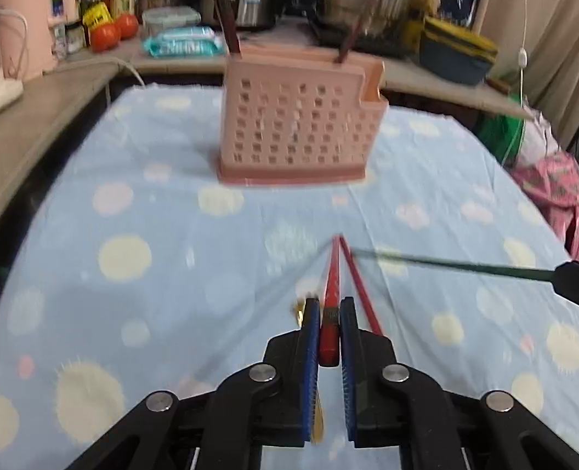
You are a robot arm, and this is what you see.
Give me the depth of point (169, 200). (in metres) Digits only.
0.342
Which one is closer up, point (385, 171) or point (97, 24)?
point (385, 171)
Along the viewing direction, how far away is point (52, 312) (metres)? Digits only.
0.233
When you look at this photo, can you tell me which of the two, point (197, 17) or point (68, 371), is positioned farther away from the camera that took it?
point (197, 17)
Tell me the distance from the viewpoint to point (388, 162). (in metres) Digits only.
0.457
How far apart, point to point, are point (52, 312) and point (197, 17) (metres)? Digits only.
0.782
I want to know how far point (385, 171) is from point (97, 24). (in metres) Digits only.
0.926
